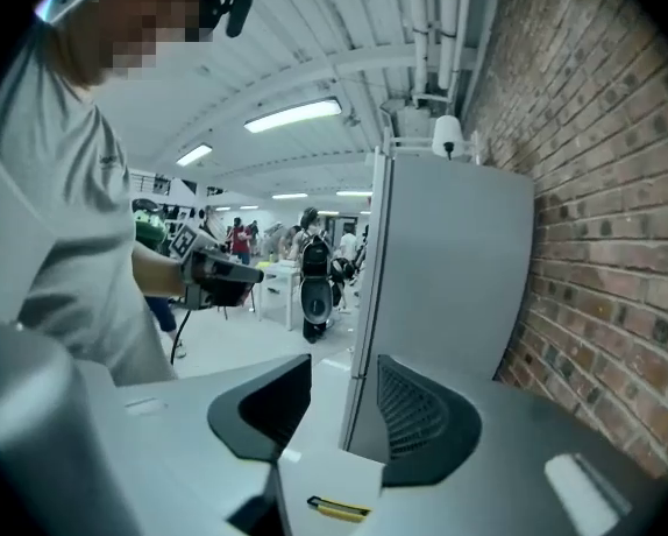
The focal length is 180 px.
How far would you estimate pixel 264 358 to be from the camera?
161.2 centimetres

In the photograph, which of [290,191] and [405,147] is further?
[290,191]

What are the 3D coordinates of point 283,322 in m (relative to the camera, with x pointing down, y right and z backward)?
(0.780, -0.740, -2.446)

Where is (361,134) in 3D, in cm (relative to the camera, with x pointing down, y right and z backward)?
(-203.5, 38.2, -228.2)

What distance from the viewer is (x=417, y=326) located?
52.5 cm

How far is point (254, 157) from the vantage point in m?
3.31

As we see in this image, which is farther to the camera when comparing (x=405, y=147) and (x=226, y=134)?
(x=226, y=134)

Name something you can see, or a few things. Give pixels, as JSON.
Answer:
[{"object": "utility knife", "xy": [339, 510]}]

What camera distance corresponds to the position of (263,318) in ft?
8.04

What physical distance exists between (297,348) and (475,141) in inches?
94.74

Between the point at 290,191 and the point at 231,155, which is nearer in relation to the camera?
the point at 231,155

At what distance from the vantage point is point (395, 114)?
4.695ft

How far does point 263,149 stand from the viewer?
296.1cm

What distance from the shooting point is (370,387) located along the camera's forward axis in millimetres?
614

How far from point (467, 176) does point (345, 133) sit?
2.61 meters

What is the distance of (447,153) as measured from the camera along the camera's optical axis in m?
0.67

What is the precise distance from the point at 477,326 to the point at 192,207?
5.32m

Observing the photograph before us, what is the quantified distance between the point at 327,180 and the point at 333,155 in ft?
2.39
